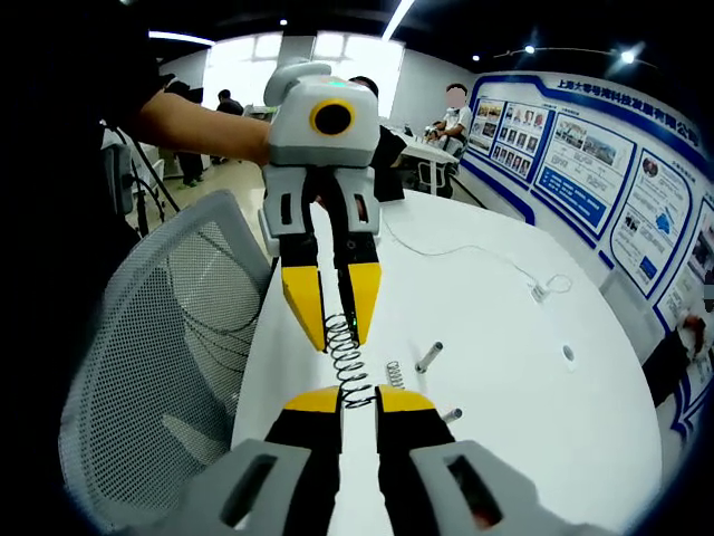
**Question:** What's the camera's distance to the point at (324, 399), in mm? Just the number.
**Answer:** 89

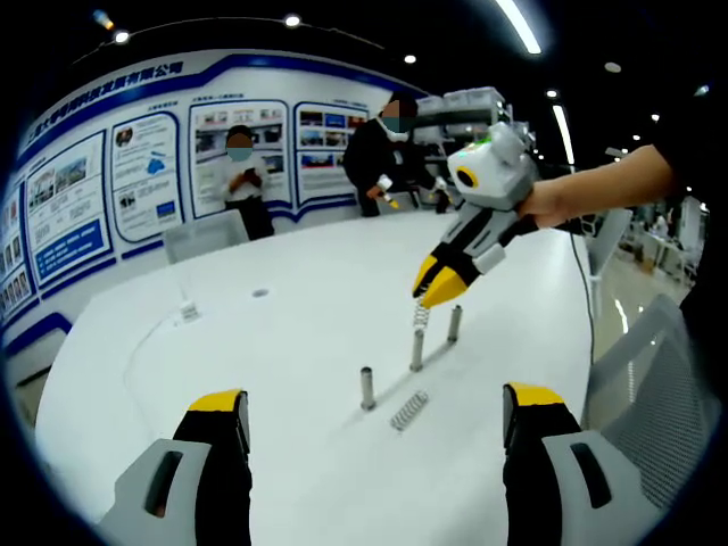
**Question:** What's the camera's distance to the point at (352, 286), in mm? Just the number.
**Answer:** 533

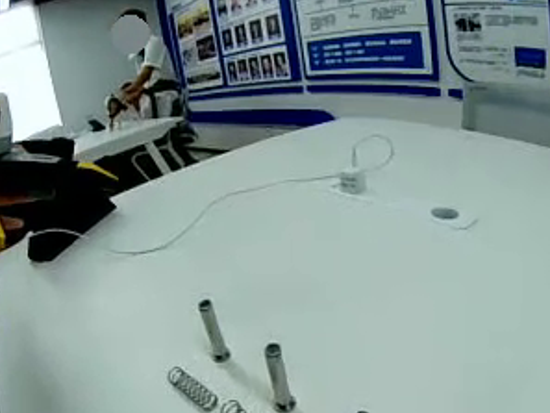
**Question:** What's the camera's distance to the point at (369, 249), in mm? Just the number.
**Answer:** 460

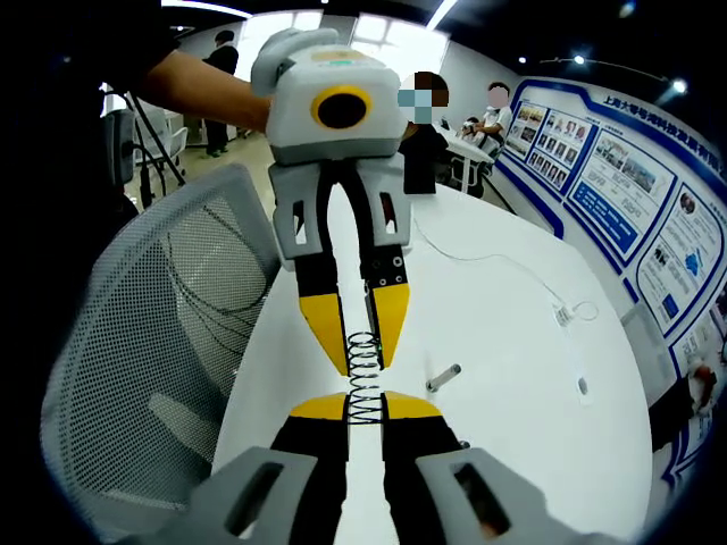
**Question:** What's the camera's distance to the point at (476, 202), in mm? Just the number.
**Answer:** 747

